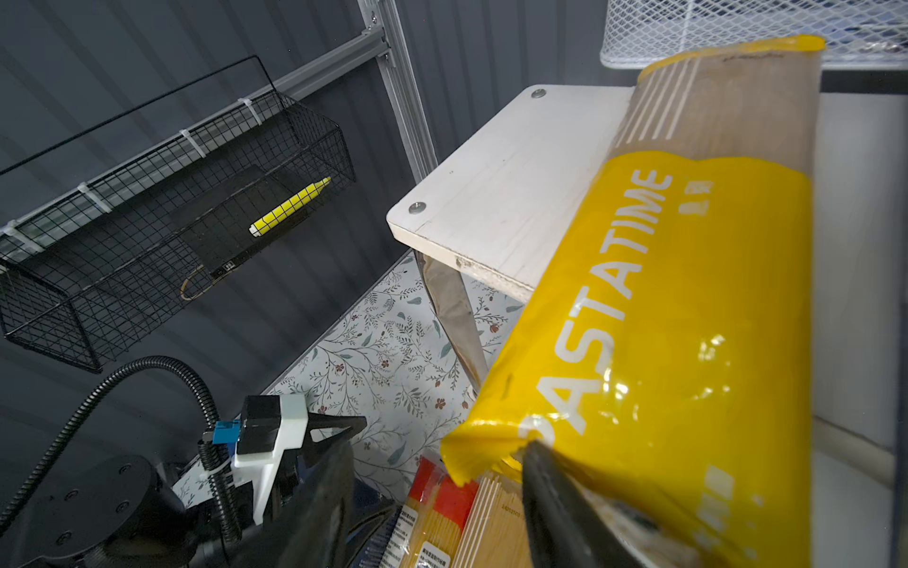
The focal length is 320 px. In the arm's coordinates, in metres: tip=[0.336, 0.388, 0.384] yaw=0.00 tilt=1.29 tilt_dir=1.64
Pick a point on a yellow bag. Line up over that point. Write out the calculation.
Yellow bag: pixel (650, 369)
Going straight down, the gripper lands at: (448, 480)
Error right in the image: about 0.066 m
Error up in the image: about 0.014 m
Image right, in the arm's axes = (cos(yaw), sin(yaw)) = (cos(0.00), sin(0.00)) = (1.000, 0.000)
Image up, in the arm's axes = (-sin(yaw), cos(yaw)) = (0.000, 1.000)
Move = error right * image right + error up * image up = 0.066 * (1.000, 0.000) + 0.014 * (0.000, 1.000) = (0.066, 0.014) m
Goal = tip + move = (0.336, 0.388) + (0.066, 0.014) = (0.402, 0.402) m
Distance to move = sqrt(0.066^2 + 0.014^2) = 0.067 m
Lined up to begin with (within 0.02 m)? 0.067 >= 0.02, so no
